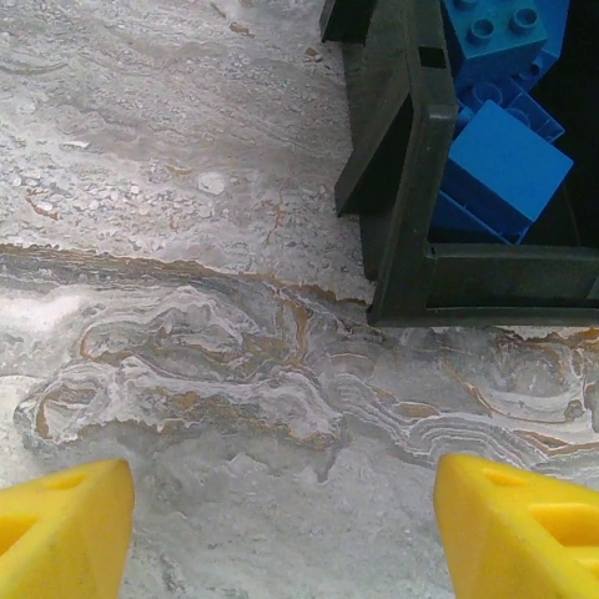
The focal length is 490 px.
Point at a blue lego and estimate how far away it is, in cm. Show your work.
Position in the image: (502, 175)
Opposite edges: (462, 230), (529, 129)
Apparent span = √((529 - 462)² + (230 - 129)²) = 121 px
Physical span ≈ 4.1 cm
Distance from the camera = focal length × physical span / apparent span = 490 × 4.1 / 121 = 16.6 cm
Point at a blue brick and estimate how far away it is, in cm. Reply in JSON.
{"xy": [558, 19], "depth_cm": 20.9}
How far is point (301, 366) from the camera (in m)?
0.174
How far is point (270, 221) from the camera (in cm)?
19.1
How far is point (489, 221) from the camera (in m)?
0.175
